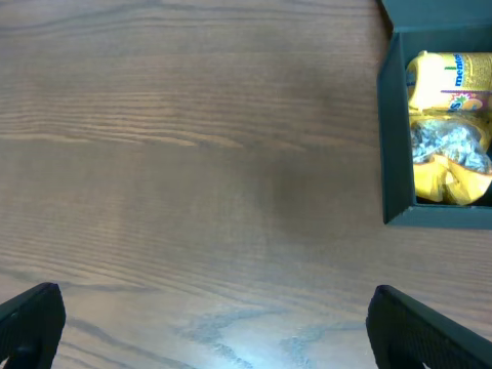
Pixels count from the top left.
fingertips → the box @ (441, 26) (millimeters): 364
